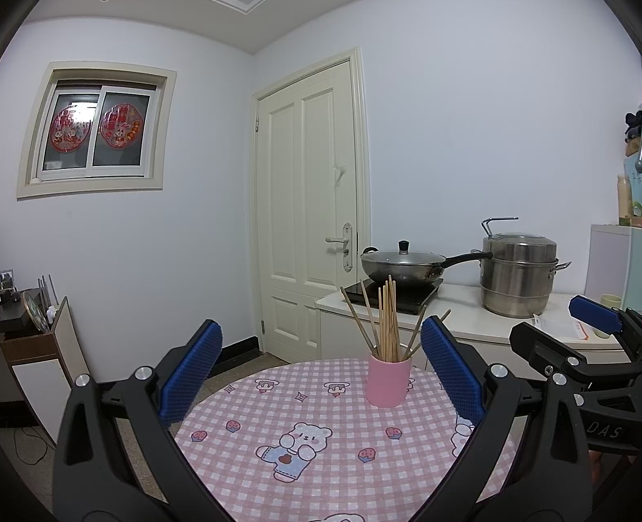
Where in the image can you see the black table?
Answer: No black table in this image
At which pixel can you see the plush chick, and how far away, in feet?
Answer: No plush chick visible
